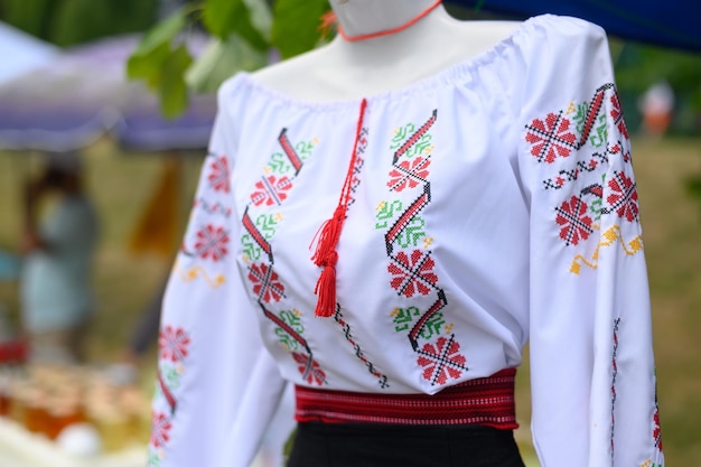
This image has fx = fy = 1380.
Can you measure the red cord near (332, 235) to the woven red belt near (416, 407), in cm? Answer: 22.6 centimetres
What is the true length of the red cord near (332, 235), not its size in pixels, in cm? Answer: 24.8 centimetres
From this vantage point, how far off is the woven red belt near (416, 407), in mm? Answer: 1616 millimetres
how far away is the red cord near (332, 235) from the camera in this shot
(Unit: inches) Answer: 62.3 inches
